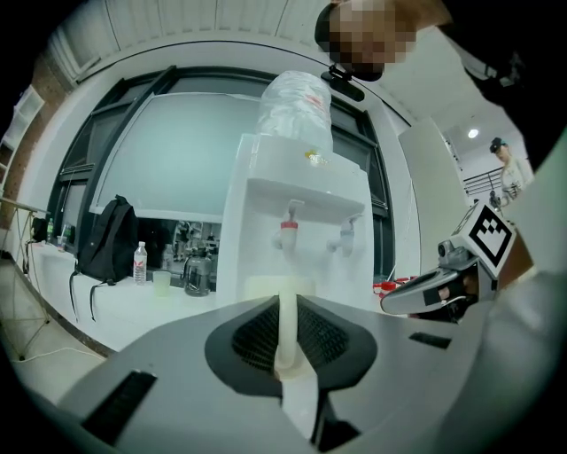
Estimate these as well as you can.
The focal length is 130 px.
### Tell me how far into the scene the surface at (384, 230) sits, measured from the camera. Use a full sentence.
The scene depth at the surface at (384, 230) is 117.2 cm.

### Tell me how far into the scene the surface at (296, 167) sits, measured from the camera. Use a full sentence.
The scene depth at the surface at (296, 167) is 21.4 cm.

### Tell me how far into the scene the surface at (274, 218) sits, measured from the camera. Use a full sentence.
The scene depth at the surface at (274, 218) is 22.3 cm.

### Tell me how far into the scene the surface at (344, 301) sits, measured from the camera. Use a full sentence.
The scene depth at the surface at (344, 301) is 24.6 cm.

